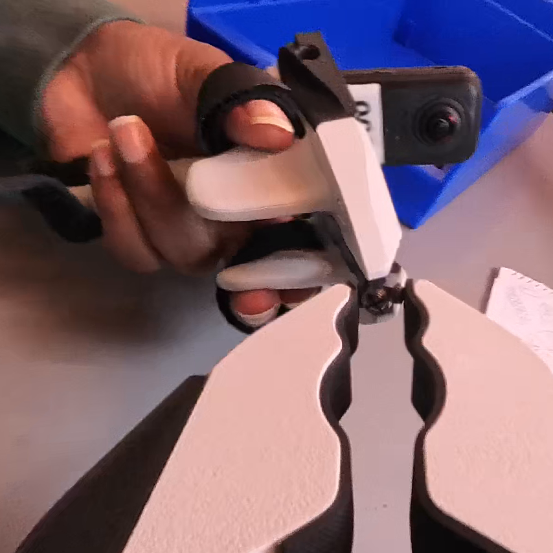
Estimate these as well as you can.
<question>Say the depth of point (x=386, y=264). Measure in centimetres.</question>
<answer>Roughly 13.4 centimetres</answer>
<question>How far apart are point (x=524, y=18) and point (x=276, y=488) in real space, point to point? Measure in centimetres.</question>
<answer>Roughly 54.4 centimetres</answer>
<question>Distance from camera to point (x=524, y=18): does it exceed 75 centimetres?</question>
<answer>No</answer>
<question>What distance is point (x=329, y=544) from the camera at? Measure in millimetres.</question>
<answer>Roughly 68 millimetres</answer>
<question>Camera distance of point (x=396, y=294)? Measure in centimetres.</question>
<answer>Roughly 13.7 centimetres</answer>
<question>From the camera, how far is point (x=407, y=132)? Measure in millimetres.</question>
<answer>Roughly 256 millimetres</answer>
